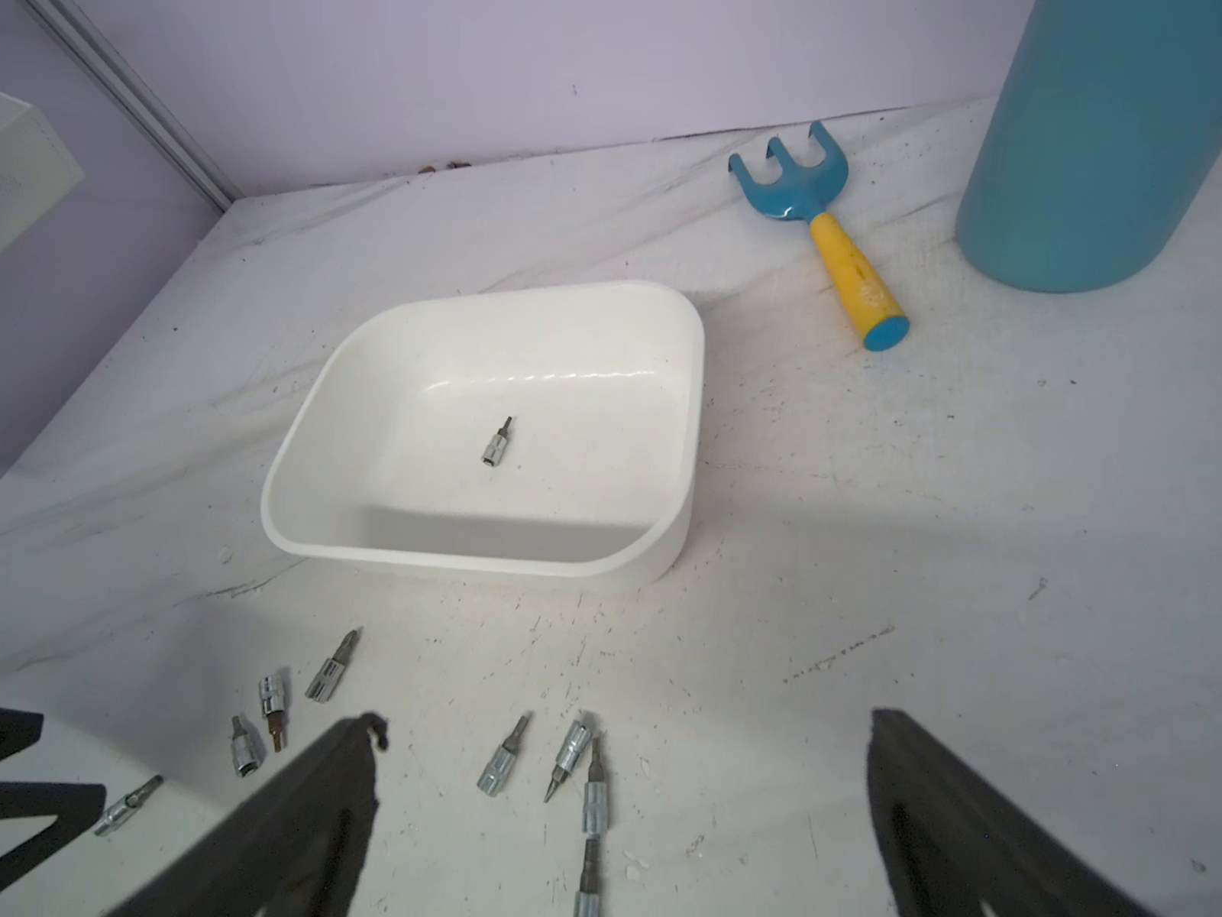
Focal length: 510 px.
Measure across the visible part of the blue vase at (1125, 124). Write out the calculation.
Real size ~ 10.0 cm
Opposite edges: (1014, 58), (1206, 172)
Apparent size = sqrt((1206 - 1014)**2 + (172 - 58)**2) = 223 px
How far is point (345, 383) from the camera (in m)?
0.341
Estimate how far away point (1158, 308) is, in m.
0.271
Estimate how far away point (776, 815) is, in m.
0.209
